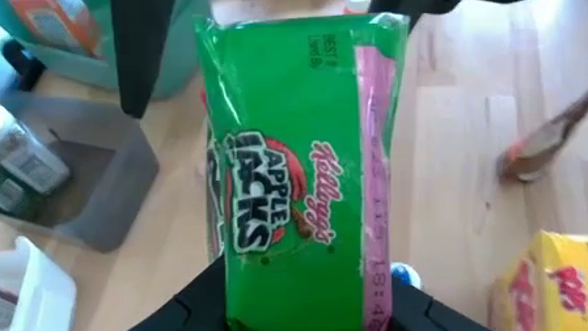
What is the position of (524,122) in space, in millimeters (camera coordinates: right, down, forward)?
(222, -41, 439)

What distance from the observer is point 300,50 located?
0.076 m

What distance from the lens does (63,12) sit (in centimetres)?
50.3

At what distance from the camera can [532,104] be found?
1.476 ft

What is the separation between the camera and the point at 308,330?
71 millimetres

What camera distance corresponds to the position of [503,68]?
1.574 feet

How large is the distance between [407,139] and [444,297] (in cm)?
16.3

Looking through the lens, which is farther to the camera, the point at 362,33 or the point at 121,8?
the point at 121,8

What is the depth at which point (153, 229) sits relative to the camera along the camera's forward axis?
0.429 m

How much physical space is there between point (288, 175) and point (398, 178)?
366 mm

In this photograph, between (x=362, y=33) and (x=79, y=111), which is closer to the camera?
(x=362, y=33)

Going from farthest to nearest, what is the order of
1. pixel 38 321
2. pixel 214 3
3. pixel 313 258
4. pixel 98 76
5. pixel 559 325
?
pixel 214 3 > pixel 98 76 > pixel 38 321 > pixel 559 325 > pixel 313 258

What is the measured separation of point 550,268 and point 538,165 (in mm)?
170

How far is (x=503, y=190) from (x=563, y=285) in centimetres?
18.2

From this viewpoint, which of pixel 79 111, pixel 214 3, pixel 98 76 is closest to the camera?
pixel 79 111

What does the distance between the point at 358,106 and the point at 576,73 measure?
18.93 inches

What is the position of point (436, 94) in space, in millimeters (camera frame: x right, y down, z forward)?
(149, -74, 473)

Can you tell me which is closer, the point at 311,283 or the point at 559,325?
the point at 311,283

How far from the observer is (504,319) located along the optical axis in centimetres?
30.2

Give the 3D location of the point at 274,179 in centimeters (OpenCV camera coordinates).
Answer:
(-0.4, 0.3, 7.2)

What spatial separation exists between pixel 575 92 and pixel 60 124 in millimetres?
560

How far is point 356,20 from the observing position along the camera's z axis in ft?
0.261

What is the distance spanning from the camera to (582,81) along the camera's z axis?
45.6 centimetres
